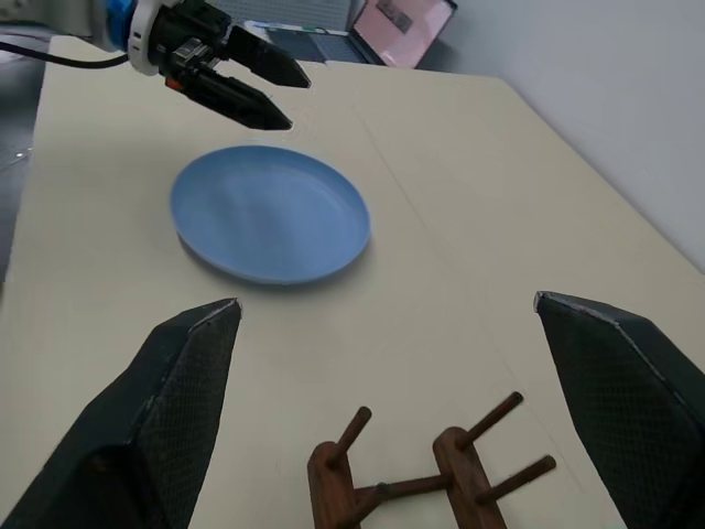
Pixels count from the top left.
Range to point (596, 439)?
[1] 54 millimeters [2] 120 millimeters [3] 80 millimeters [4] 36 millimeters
3
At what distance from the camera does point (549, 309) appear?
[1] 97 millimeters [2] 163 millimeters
1
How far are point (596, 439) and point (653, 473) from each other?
15 millimeters
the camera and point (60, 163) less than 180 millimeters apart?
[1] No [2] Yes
1
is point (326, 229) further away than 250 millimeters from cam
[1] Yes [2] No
1
